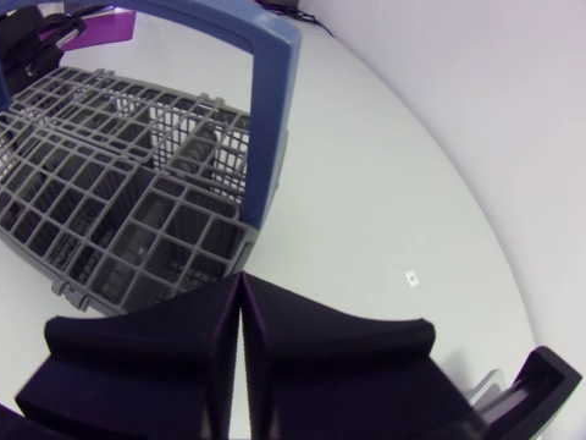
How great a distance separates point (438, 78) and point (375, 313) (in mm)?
477

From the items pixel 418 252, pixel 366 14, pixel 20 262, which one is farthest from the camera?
pixel 366 14

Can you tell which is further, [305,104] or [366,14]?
[366,14]

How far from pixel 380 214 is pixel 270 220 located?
0.467ft

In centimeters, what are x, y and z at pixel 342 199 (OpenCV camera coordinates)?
(5.9, -2.3, 32.5)

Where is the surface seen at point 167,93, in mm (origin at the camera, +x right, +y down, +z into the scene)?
(-84, -88, 164)

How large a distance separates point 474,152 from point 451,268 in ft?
0.837

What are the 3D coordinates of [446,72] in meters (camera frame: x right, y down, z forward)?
(0.322, -0.281, 0.438)

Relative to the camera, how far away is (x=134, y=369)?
0.034 metres

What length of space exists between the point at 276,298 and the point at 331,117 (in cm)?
39.1

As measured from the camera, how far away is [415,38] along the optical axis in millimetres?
468

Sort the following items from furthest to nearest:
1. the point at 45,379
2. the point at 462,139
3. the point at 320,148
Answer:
the point at 462,139 → the point at 320,148 → the point at 45,379

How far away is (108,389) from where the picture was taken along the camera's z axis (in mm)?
29

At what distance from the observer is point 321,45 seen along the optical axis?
609 mm

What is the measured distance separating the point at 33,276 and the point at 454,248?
1.628ft

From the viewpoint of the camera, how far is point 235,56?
451mm

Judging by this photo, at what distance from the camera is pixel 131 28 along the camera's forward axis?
44.1 cm

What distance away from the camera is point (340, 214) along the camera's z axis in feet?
1.022

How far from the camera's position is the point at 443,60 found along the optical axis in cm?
43.1

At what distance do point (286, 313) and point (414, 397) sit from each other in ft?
0.117

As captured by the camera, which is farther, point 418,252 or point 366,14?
point 366,14

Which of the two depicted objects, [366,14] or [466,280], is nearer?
[466,280]

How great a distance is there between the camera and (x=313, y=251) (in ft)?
0.902
